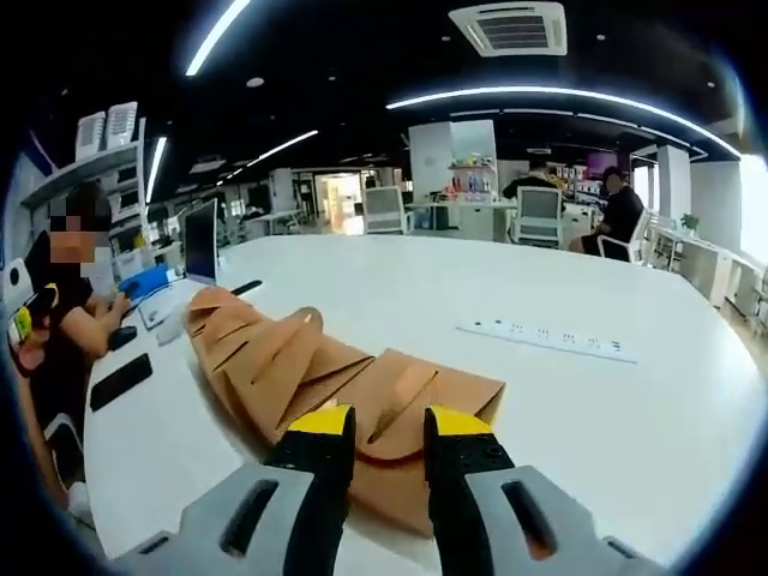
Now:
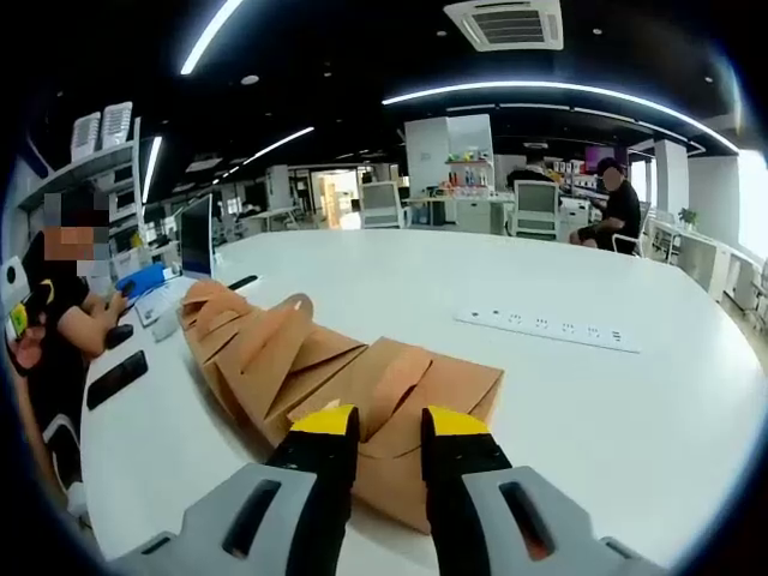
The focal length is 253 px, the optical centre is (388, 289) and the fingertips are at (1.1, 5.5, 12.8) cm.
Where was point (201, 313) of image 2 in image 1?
[208, 321]
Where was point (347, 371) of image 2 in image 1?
[355, 382]
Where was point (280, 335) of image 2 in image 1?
[290, 347]
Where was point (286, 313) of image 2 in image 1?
[296, 326]
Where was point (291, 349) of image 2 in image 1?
[301, 361]
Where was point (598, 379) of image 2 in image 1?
[597, 389]
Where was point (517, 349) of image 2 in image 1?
[519, 360]
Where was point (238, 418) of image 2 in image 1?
[246, 425]
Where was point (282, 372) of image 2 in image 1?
[293, 384]
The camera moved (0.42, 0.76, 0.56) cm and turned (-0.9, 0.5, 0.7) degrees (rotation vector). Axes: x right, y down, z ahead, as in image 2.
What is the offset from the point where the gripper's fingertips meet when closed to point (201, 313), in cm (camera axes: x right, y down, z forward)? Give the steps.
In image 1: (208, 321)
Lens distortion: too large to triangulate
Depth by eye ≈ 19.8 cm
Right of the camera ≈ -18.5 cm
Down from the camera ≈ 2.4 cm
Offset = (right, down, depth) - fingertips = (-18.5, 2.4, 19.8) - (1.1, 5.5, 12.8) = (-19.6, -3.1, 7.0) cm
Is that point where the fingertips would close? no
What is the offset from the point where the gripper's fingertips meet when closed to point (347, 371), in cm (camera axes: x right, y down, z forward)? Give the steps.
In image 1: (355, 382)
Lens distortion: small
Corrected for the turn = (355, 382) rotated by (0.9, -0.5, -0.7) degrees = (354, 378)
Disparity in x = 354 - 347 = 7 px, too small to triangulate
Depth by eye ≈ 15.7 cm
Right of the camera ≈ -2.7 cm
Down from the camera ≈ 5.3 cm
Offset = (right, down, depth) - fingertips = (-2.7, 5.3, 15.7) - (1.1, 5.5, 12.8) = (-3.8, -0.2, 2.9) cm
Is that point where the fingertips would close? no
